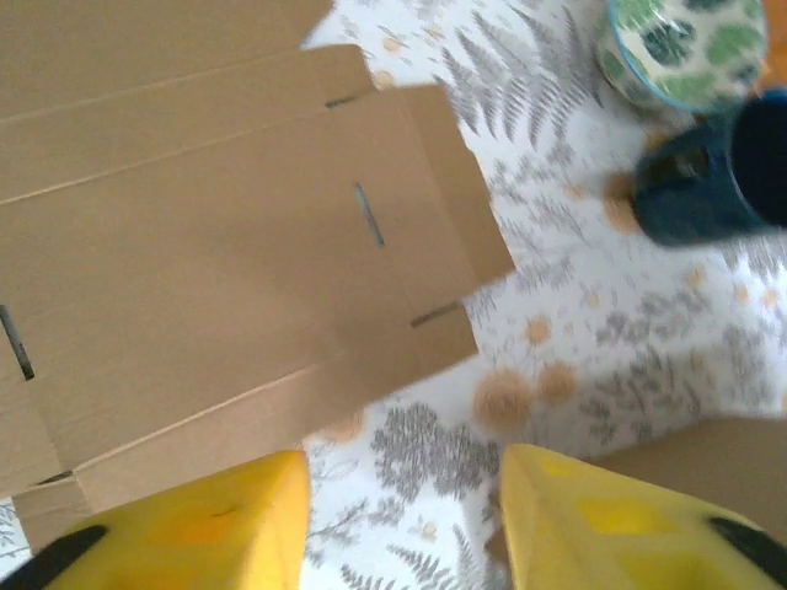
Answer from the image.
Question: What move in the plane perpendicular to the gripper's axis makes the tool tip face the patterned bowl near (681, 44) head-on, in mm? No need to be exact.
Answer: 207 millimeters to the right, 86 millimeters up

